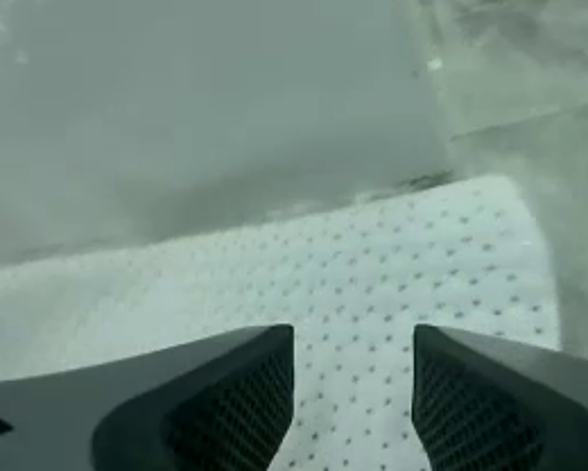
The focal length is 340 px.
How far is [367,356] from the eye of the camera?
0.188 meters

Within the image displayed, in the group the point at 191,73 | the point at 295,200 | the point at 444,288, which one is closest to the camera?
the point at 444,288

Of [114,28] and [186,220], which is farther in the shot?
[186,220]

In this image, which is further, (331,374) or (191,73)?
(191,73)

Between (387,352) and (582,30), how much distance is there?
541 millimetres

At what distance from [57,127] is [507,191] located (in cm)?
46.8

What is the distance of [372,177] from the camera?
0.325 m

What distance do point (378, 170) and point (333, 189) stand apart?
52mm

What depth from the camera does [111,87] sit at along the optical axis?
0.293 meters

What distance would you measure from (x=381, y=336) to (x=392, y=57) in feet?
0.649

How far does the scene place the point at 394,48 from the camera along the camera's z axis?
22.2cm

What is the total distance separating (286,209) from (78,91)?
0.822ft

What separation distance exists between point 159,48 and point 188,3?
0.168ft

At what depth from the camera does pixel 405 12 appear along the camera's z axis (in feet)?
0.652

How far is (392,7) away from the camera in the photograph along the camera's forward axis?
0.198 m

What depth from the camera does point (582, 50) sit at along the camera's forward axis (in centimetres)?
31.4

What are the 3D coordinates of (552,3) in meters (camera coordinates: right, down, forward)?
(0.464, -0.405, 0.412)

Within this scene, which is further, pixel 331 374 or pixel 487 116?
pixel 487 116

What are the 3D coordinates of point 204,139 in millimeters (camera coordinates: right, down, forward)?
(-89, -91, 324)

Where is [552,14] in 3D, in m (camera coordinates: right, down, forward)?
(0.434, -0.359, 0.392)

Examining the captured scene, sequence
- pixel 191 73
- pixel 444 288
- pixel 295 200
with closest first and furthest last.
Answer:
pixel 444 288
pixel 191 73
pixel 295 200

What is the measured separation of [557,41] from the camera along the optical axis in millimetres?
347

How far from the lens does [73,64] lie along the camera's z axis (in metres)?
0.279
